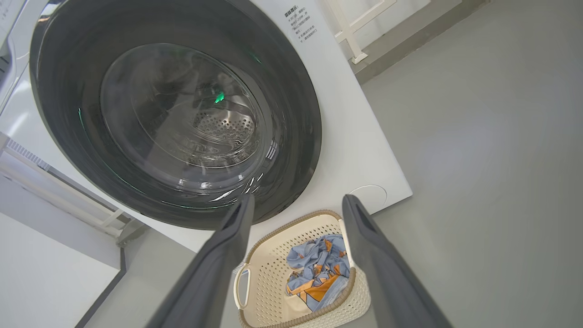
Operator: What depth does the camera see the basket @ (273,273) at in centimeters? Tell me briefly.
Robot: That's 57.0 centimeters.
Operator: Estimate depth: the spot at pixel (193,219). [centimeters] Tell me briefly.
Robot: It's roughly 47.7 centimeters from the lens.
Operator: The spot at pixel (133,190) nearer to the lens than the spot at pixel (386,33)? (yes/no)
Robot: yes
